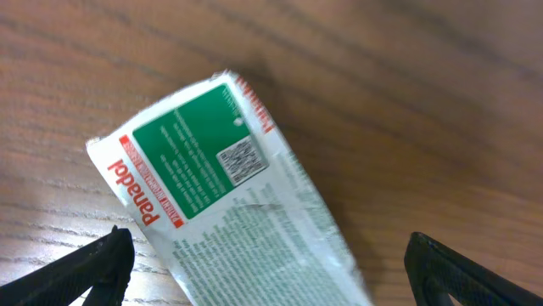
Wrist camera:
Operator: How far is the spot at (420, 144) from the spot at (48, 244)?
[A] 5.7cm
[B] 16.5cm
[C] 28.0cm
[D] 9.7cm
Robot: B
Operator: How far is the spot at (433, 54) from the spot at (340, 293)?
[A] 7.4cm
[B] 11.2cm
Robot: B
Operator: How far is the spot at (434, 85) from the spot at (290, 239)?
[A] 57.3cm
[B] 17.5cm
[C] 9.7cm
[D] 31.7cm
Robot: C
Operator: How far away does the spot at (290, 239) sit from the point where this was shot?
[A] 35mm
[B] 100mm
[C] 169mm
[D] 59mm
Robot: B
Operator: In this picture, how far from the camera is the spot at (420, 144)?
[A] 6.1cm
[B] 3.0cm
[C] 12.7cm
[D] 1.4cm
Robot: C
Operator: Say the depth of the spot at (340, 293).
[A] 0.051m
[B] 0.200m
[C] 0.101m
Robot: C
